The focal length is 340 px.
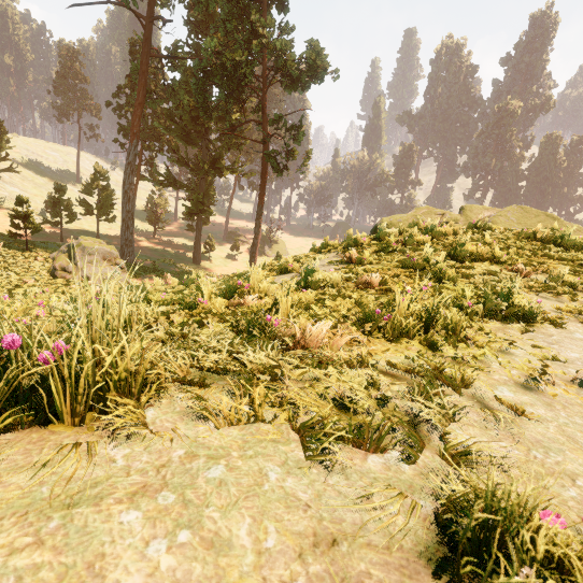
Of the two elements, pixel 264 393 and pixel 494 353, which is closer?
pixel 264 393

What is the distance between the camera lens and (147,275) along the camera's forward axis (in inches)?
1023

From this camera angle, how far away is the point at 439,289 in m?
4.91

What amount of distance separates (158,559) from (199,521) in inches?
5.0

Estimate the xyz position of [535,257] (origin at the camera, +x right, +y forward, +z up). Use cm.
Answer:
(509, 744, 71)

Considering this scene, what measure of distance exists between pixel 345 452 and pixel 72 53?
274 feet

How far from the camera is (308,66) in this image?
25.1 meters

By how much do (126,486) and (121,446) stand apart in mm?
189

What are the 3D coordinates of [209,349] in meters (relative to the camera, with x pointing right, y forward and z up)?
(-0.49, 2.01, -0.34)

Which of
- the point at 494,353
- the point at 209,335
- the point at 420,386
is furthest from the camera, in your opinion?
the point at 494,353

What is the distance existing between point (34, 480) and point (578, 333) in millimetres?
4921

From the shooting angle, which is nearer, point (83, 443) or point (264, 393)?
point (83, 443)

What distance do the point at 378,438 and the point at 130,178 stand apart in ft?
111

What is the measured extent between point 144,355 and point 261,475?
25.6 inches

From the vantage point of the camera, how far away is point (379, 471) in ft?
3.68

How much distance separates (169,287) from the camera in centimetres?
1064

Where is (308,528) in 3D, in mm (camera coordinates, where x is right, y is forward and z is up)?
(38, 816, -561)

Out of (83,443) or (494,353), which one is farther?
(494,353)

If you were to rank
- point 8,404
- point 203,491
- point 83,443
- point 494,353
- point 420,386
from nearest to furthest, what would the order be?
point 203,491
point 83,443
point 8,404
point 420,386
point 494,353

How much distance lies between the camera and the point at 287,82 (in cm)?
2848

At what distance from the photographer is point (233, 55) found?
23.4 metres

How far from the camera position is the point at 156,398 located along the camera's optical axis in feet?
4.53

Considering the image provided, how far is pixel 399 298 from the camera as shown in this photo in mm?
3065
